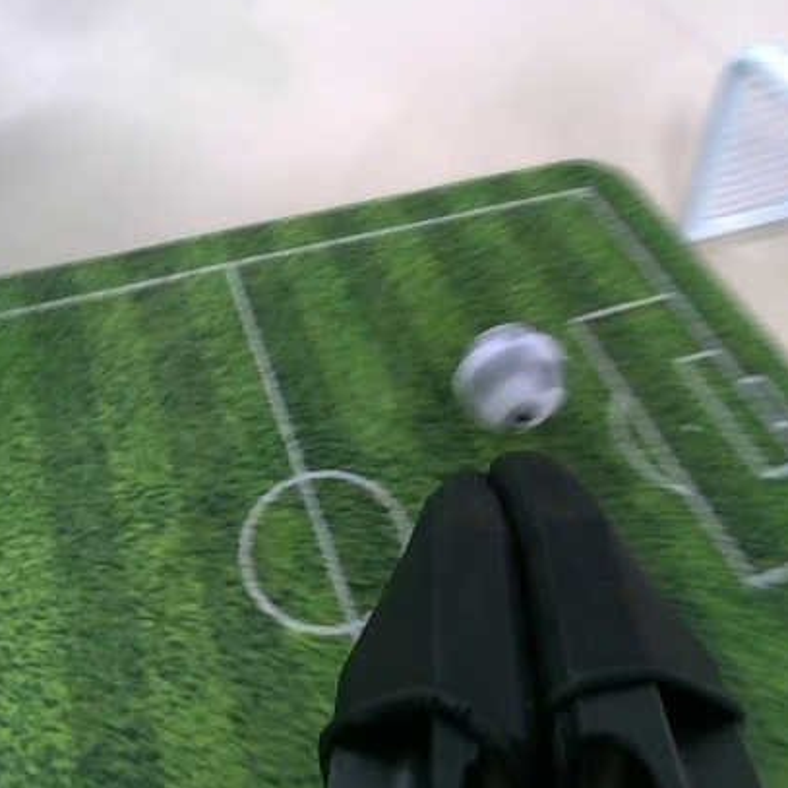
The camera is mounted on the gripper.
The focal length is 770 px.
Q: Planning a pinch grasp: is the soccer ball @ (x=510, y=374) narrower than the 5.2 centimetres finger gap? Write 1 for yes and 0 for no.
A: 1
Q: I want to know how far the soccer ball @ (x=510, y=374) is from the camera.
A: approximately 15.5 centimetres
